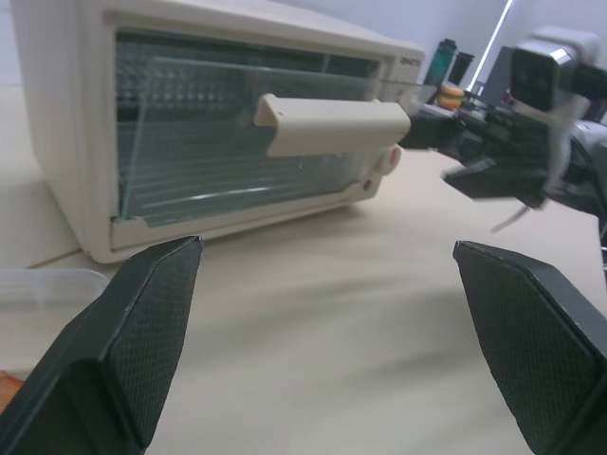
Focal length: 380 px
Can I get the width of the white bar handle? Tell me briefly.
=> The white bar handle: about 1.4 inches.
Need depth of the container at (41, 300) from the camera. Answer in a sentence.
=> It's roughly 9.0 inches from the lens.
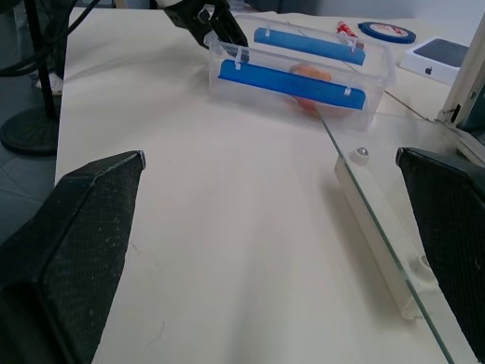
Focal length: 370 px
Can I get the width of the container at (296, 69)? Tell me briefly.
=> The container at (296, 69): about 6.9 inches.
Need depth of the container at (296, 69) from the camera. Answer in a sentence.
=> It's roughly 14.3 inches from the lens.
